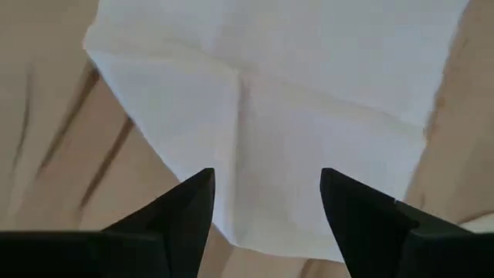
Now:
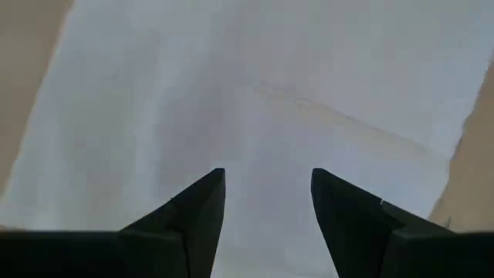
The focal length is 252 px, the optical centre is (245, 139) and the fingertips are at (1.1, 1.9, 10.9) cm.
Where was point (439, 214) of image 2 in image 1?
[414, 192]
